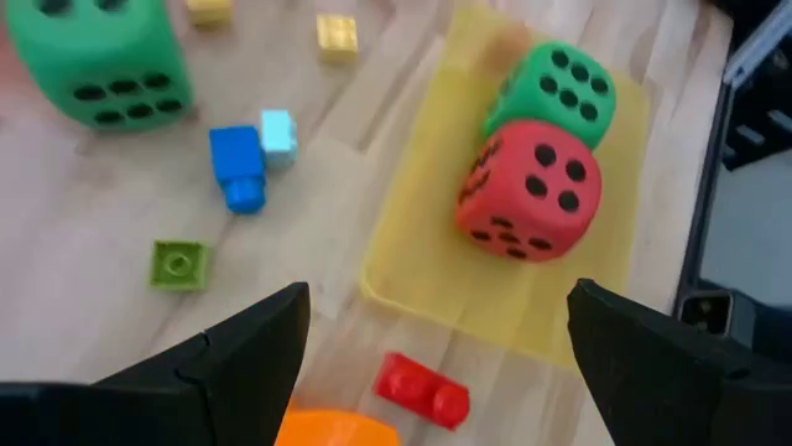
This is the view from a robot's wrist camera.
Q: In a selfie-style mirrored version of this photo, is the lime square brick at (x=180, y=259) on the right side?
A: Yes
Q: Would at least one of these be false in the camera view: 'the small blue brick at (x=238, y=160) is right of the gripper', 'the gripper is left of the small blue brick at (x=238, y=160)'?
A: Yes
